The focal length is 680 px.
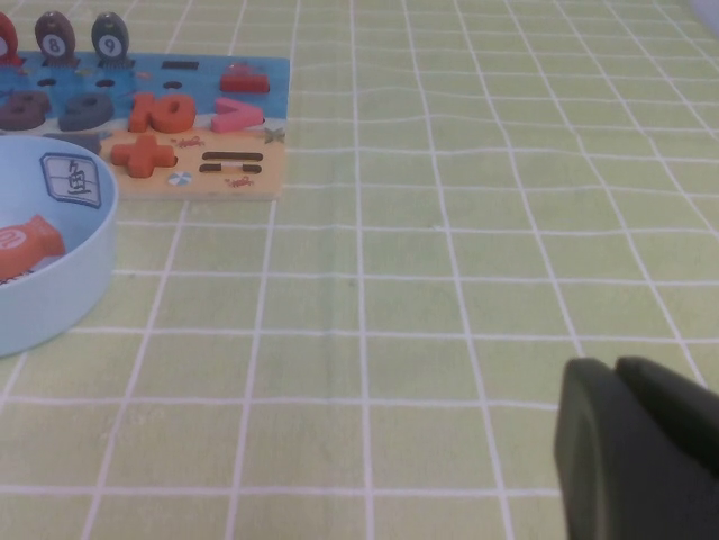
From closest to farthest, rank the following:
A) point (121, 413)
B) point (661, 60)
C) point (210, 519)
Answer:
point (210, 519) < point (121, 413) < point (661, 60)

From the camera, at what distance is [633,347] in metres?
0.295

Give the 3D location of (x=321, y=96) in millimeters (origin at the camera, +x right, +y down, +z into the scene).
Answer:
(-19, -123, 461)

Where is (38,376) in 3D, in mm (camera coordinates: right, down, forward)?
(-126, 40, 277)

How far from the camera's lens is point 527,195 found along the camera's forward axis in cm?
37.9

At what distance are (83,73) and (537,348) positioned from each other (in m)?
0.348

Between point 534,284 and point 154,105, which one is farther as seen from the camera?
point 154,105

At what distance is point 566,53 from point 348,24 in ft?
0.565

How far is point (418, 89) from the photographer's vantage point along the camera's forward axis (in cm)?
47.1

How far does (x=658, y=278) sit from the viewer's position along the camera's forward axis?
12.93 inches

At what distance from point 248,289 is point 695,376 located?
0.196 meters

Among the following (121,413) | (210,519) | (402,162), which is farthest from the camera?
(402,162)

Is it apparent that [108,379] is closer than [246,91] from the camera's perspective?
Yes

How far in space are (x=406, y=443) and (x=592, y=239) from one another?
163 millimetres

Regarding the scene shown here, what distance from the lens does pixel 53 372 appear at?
27.8cm

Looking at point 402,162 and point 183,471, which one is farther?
point 402,162

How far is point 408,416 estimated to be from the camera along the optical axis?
0.865 ft

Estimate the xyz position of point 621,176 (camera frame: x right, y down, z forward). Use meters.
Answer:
(0.157, -0.059, 0.395)

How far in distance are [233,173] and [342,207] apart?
67 millimetres

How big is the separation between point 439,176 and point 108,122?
20.2 cm

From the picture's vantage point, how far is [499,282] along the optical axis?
323 millimetres

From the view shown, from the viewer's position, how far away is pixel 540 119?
44.2 cm

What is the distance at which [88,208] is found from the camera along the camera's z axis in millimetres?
321
